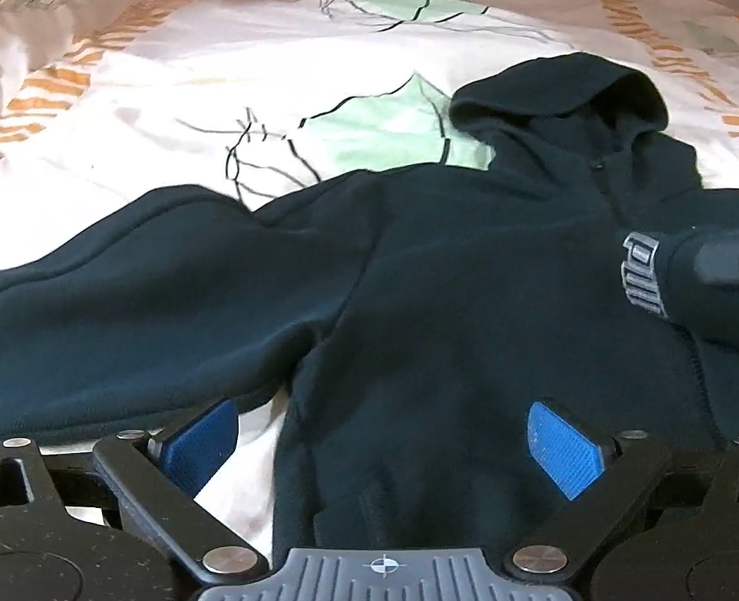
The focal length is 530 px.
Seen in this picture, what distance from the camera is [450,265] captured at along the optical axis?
0.903ft

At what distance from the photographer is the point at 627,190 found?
0.350 meters

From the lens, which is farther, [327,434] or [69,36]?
[69,36]

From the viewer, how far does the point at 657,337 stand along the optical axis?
24.5 cm

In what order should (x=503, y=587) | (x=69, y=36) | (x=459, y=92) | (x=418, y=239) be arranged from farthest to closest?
(x=69, y=36) → (x=459, y=92) → (x=418, y=239) → (x=503, y=587)

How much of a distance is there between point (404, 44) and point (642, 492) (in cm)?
55.1

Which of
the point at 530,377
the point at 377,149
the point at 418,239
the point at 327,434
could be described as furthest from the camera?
the point at 377,149

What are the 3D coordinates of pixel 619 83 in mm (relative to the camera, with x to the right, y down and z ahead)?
(231, -200, 417)

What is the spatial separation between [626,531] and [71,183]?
1.213ft

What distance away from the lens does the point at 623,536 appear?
68 mm

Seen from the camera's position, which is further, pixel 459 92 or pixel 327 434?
pixel 459 92

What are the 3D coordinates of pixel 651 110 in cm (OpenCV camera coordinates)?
(26.9, -18.0, 42.6)

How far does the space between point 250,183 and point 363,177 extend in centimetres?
7.3

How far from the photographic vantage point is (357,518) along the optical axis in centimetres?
17.4

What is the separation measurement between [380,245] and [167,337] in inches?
5.07

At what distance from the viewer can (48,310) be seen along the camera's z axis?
0.226m

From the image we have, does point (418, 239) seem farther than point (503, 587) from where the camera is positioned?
Yes

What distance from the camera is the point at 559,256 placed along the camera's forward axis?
29.1 cm

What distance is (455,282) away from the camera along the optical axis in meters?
0.268

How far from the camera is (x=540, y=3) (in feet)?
2.508

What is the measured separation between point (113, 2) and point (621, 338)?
825 mm

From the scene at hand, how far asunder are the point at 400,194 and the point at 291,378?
160 mm

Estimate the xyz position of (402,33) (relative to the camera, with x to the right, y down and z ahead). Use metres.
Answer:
(0.037, -0.314, 0.561)
